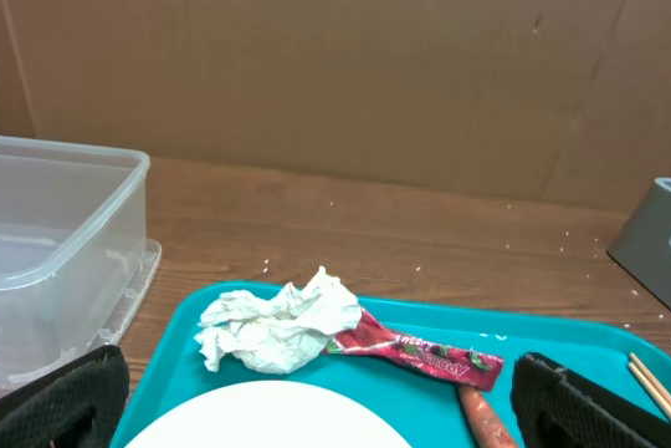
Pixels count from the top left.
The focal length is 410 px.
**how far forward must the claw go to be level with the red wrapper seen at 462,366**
0.141 meters

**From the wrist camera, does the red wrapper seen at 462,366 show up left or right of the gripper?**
right

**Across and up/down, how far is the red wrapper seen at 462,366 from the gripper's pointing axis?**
0.100 meters to the right, 0.142 meters down

